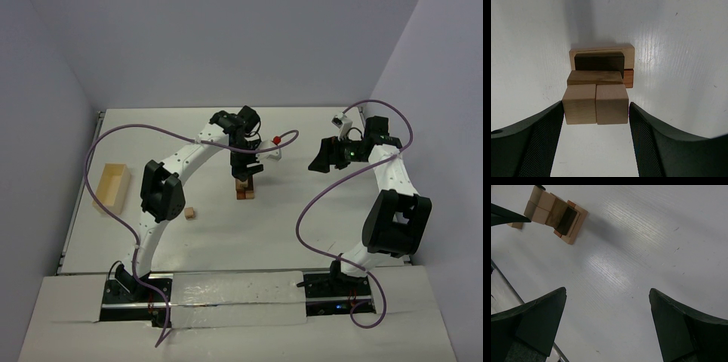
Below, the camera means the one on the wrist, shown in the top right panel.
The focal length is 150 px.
Straight-line range from the fingertips to the dark block at (599, 63): 6 centimetres.
The approach depth from the fingertips to the brown block at (594, 77) is about 3 centimetres.
